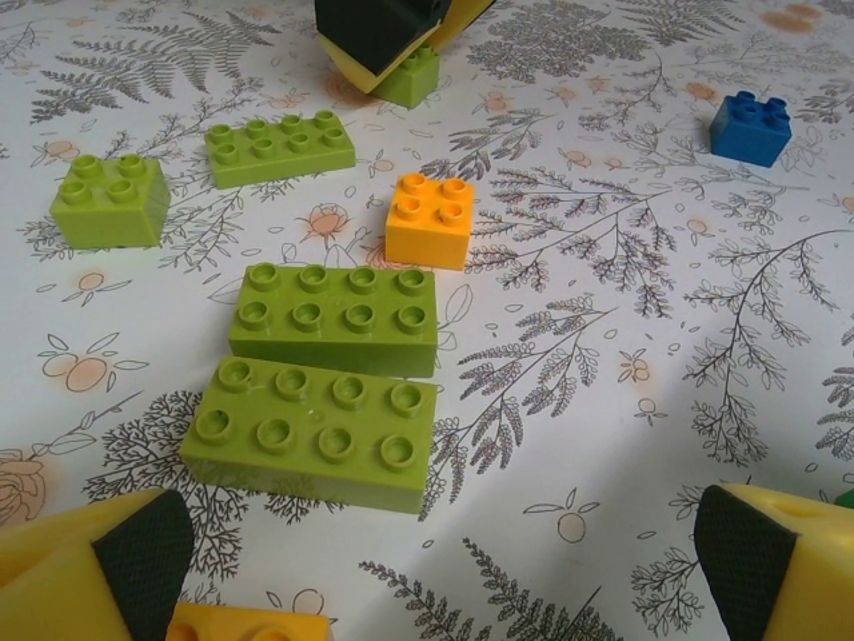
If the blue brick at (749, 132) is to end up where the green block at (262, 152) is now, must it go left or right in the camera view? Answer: left
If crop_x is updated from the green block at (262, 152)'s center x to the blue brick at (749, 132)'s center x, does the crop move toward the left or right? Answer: right
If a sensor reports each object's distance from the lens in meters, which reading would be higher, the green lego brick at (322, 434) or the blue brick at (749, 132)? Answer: the blue brick
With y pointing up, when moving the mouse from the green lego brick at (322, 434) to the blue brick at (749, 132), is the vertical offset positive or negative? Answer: positive
